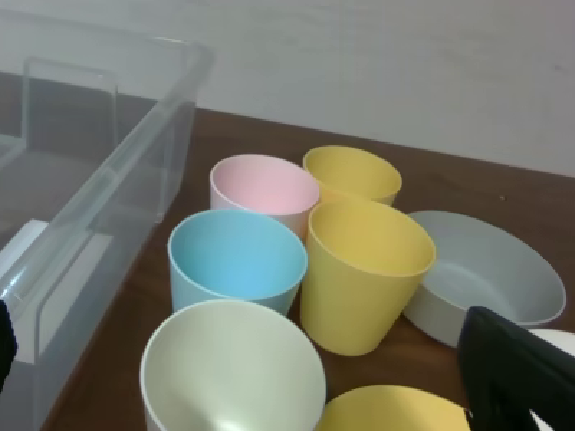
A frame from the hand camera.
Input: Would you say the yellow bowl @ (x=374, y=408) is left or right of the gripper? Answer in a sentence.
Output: The side of the gripper that the yellow bowl @ (x=374, y=408) is on is the right.
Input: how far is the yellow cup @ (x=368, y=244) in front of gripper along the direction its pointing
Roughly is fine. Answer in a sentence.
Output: Looking down the gripper's axis, the fingertips are behind the yellow cup @ (x=368, y=244) by 20 centimetres.
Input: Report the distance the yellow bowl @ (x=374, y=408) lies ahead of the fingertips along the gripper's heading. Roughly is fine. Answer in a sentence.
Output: Ignoring sideways offset, the yellow bowl @ (x=374, y=408) is ahead of the fingertips along the gripper's pointing direction by 9 centimetres.
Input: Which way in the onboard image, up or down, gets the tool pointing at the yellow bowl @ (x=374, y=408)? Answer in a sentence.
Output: Pointing the TCP at the yellow bowl @ (x=374, y=408) means moving it in the image down.
